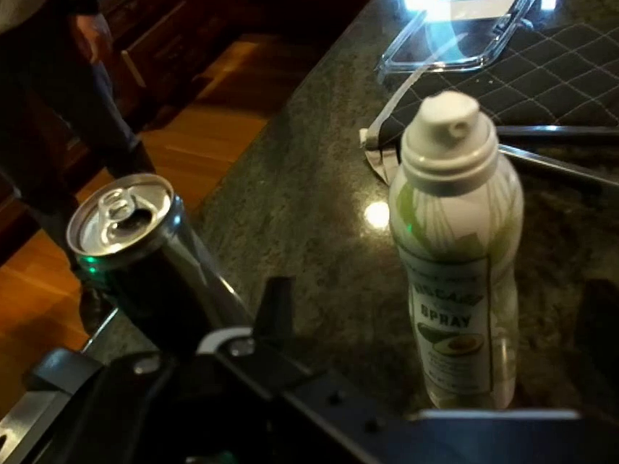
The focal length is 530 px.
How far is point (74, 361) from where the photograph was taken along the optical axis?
40.3 cm

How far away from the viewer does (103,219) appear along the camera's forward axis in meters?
0.26

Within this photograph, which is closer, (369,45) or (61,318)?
(369,45)

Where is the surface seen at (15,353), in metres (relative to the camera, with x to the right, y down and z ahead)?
(-0.887, 0.368, 1.644)

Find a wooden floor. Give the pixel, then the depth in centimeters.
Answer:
[229,97], 229.7 centimeters

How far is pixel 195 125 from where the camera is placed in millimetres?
2213

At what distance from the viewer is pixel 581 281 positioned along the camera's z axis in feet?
1.16

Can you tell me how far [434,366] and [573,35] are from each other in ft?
1.28

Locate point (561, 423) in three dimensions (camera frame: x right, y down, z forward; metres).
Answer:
(0.046, 0.035, 0.093)

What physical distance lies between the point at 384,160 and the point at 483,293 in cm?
26.2

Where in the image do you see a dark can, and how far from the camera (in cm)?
[171,292], 27.6 cm

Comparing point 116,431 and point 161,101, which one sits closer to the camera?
point 116,431

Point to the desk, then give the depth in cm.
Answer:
(316, 191), 47.6 cm

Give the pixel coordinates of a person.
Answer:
[82, 95]

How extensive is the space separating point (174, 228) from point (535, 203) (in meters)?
0.28

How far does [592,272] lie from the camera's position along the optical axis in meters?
0.35

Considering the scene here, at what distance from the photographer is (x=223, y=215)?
0.49m

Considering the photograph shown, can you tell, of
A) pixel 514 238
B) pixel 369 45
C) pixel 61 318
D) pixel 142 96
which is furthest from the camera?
pixel 142 96

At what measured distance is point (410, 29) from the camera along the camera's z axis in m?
0.60

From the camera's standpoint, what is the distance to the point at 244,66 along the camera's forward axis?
2438 millimetres

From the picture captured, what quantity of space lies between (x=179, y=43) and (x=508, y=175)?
2473 millimetres
